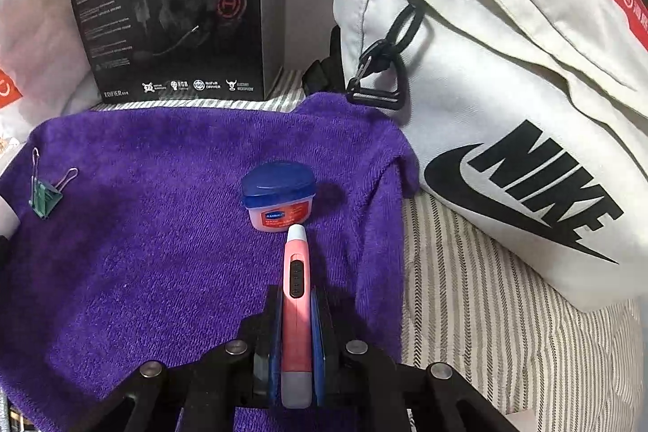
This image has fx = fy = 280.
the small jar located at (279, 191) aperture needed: 35 mm.
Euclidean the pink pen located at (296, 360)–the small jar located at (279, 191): 75 mm.
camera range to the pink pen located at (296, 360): 90 mm.
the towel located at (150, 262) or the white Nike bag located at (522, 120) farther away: The towel.
